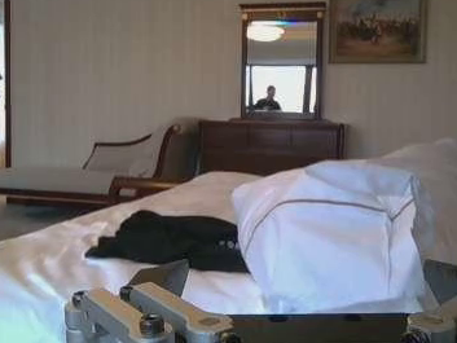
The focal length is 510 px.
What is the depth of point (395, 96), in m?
4.19
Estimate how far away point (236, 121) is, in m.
4.06
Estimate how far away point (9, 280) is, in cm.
87.5
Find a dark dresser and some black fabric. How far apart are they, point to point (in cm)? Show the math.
Dark dresser: at (256, 146), depth ≈ 396.3 cm
Black fabric: at (148, 237), depth ≈ 101.0 cm
Difference in the image plane ≈ 22.6 cm
Depth difference = 396.3 − 101.0 = 295.3 cm
Total distance = √(difference in the image plane² + depth difference²) = √(22.6² + 295.3²) = 296.2 cm
